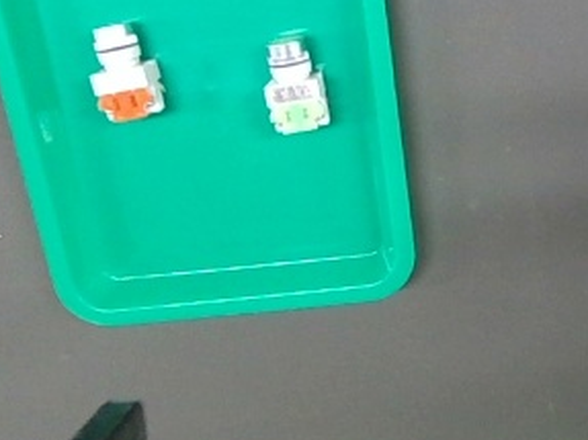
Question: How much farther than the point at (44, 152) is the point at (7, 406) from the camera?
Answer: ~118 mm

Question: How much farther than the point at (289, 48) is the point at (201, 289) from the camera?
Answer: ~87 mm

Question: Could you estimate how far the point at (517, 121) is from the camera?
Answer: ~548 mm

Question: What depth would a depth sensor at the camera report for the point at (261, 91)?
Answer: ~570 mm

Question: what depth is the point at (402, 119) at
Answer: ~561 mm

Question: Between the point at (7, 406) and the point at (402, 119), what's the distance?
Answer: ~402 mm

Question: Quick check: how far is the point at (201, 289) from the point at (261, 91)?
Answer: ~157 mm

